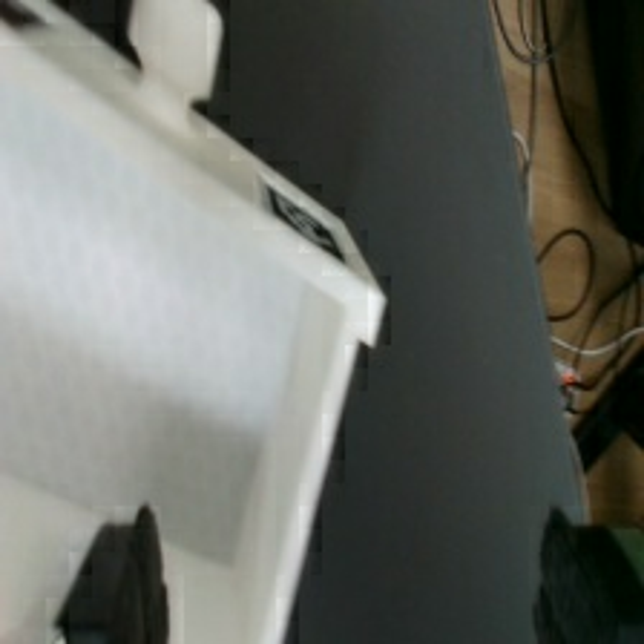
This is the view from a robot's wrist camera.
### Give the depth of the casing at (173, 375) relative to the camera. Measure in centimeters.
About 14.8 centimeters

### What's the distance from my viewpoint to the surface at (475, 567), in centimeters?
About 19.5 centimeters

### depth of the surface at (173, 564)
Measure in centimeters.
About 15.4 centimeters

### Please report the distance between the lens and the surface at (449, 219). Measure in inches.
About 6.3 inches

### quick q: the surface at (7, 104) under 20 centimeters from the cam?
Yes

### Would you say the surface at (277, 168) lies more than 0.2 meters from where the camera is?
No

